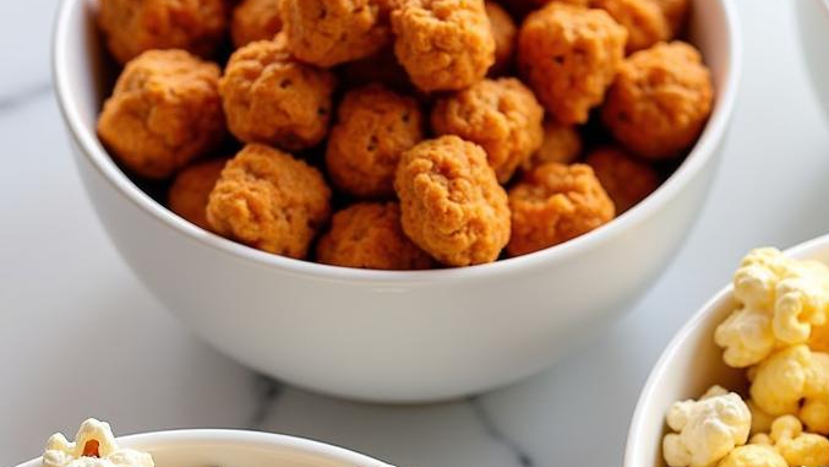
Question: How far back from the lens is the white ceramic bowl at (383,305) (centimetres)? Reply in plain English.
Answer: It's 47.5 cm away.

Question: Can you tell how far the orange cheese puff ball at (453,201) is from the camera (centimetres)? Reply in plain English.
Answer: Approximately 47.1 cm.

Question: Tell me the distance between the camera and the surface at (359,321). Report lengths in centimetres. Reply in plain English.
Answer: Maybe 47.8 cm.

